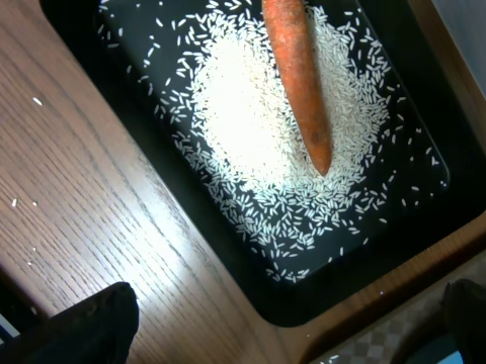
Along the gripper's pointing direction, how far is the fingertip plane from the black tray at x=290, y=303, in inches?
About 4.5 inches.
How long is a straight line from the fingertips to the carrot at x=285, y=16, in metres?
0.175 metres, roughly.
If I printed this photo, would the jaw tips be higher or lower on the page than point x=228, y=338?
In the photo, the jaw tips appear higher than point x=228, y=338.
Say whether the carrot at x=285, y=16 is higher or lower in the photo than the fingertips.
The carrot at x=285, y=16 is higher in the photo.
